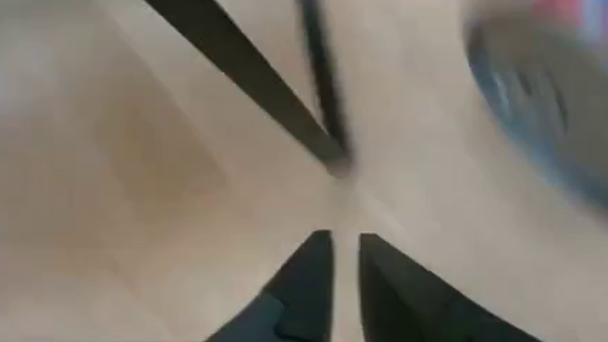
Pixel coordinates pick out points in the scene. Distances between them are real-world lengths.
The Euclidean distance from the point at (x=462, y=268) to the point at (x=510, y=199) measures 3.5 cm.
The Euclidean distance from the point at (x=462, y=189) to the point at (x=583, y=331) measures 6.8 cm.
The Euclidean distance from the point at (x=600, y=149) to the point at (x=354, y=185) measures 9.8 cm.
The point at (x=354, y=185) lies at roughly 20.8 cm from the camera.
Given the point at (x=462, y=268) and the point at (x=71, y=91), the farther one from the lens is the point at (x=71, y=91).
